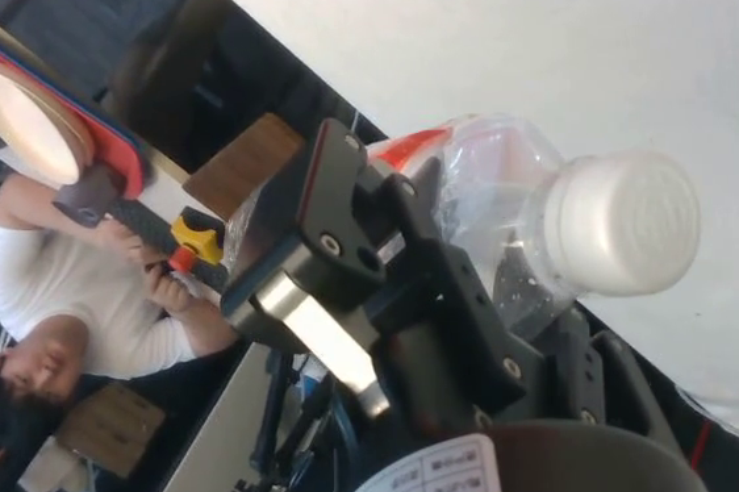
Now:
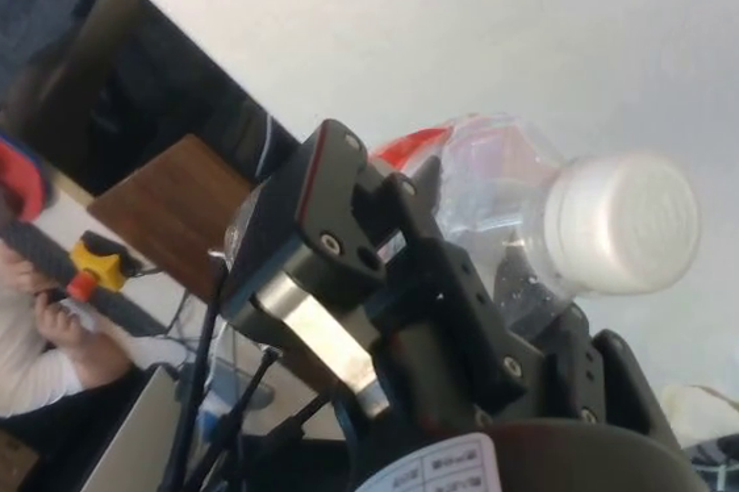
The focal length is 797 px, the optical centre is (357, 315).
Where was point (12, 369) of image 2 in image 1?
[130, 334]
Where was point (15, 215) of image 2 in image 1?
[119, 193]
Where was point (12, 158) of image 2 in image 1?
[112, 140]
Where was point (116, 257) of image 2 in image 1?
[212, 231]
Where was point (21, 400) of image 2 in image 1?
[139, 364]
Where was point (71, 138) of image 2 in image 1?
[176, 114]
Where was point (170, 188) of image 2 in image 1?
[254, 166]
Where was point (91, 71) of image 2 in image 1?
[193, 47]
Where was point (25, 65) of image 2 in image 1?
[131, 44]
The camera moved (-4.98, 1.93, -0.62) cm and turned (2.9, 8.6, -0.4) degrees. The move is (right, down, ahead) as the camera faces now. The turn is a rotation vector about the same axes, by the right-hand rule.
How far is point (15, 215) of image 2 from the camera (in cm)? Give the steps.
Same point in image 1: (119, 193)
Lens distortion: small
Corrected for the turn = (119, 193) rotated by (-2.9, -8.6, 0.4) degrees = (-16, 226)
Shift in x = -16 - 15 = -31 px
Pixels from centre = -16 - 357 = -373 px
Depth = (focal length × move right - pixels from centre × move ahead) / shift = (797 × (-4.98) - (-373) × (-0.62)) / (-31) = (-3969.06 - 231.26) / (-31) = -4200.32 / (-31) = 135.5 cm
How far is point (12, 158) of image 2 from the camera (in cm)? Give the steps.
Same point in image 1: (112, 140)
Lens distortion: small
Corrected for the turn = (112, 140) rotated by (-2.9, -8.6, 0.4) degrees = (-22, 171)
Shift in x = -22 - 12 = -34 px
Pixels from centre = -22 - 357 = -379 px
Depth = (focal length × move right - pixels from centre × move ahead) / shift = (797 × (-4.98) - (-379) × (-0.62)) / (-34) = (-3969.06 - 234.98) / (-34) = -4204.04 / (-34) = 123.6 cm
